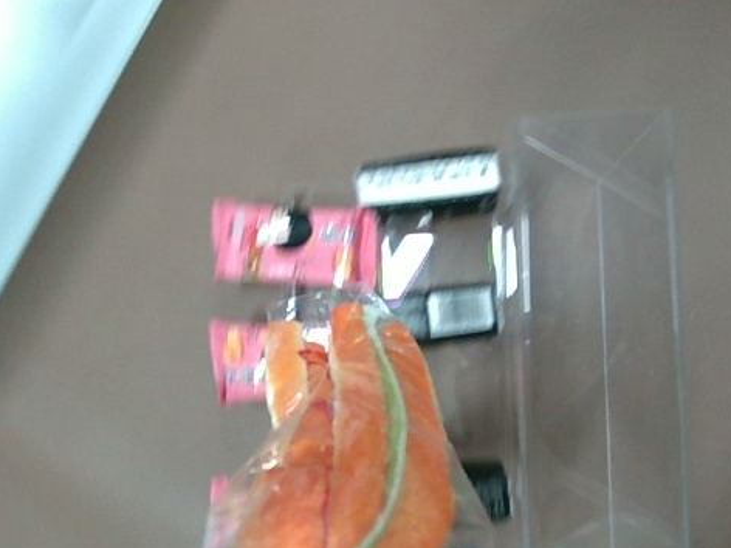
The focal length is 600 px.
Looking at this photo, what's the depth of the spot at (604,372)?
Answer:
About 17 inches.
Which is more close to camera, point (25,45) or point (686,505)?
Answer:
That's point (686,505).
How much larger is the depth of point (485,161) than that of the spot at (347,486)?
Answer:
About 8 inches further away.
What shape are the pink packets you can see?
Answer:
They are roughly rectangular.
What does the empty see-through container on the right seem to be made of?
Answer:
It seems to be made of clear plastic.
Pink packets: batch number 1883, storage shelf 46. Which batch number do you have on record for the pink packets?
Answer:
Batch number 1883
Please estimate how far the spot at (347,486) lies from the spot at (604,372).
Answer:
Approximately 14 inches.
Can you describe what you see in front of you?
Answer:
An orange item in a clear plastic bag is held over a brown surface, with pink packets, small black and white packages and a transparent container beyond it.
